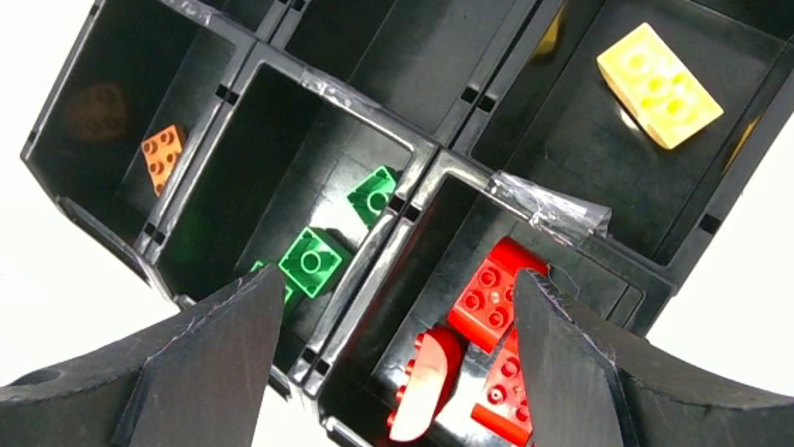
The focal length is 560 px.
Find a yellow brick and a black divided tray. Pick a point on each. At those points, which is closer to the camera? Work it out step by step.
Yellow brick: pixel (656, 88), depth ≈ 29.4 cm
Black divided tray: pixel (401, 53), depth ≈ 36.1 cm
Depths: 29.4 < 36.1
Closer: yellow brick
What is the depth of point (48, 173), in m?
0.363
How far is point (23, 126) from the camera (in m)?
0.456
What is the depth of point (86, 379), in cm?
7.4
